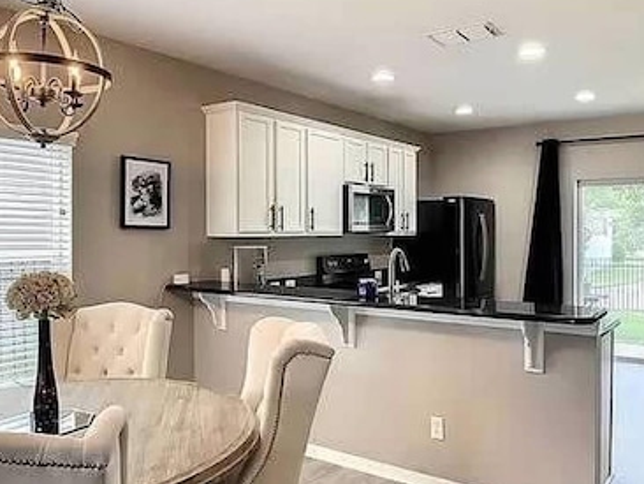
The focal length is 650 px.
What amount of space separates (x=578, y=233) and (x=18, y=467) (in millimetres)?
6532

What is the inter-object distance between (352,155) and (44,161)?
2.57 m

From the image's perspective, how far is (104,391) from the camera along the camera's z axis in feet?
8.50

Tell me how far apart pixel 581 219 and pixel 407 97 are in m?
2.53

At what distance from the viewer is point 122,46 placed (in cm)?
406

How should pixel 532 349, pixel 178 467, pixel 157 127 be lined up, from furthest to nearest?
pixel 157 127, pixel 532 349, pixel 178 467

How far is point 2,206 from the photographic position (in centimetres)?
352

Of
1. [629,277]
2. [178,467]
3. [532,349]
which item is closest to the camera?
[178,467]

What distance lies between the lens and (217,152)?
4537 mm

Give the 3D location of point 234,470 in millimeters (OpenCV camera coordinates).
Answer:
(-267, 708, 2009)

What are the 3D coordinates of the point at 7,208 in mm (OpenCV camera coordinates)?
(-1666, -176, 3540)

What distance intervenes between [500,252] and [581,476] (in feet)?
14.4

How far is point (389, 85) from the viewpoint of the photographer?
517 cm

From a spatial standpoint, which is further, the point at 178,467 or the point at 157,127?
the point at 157,127

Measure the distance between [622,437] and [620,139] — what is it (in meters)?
3.36

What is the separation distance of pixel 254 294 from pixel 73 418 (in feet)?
6.49

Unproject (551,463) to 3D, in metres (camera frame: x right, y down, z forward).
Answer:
(1.11, 1.07, 3.06)

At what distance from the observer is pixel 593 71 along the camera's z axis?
4630mm

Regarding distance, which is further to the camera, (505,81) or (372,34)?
(505,81)

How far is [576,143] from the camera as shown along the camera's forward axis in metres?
6.69

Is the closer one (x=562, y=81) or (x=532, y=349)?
(x=532, y=349)

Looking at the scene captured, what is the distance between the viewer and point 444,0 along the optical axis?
327 centimetres

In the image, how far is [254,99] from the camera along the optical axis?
511 centimetres
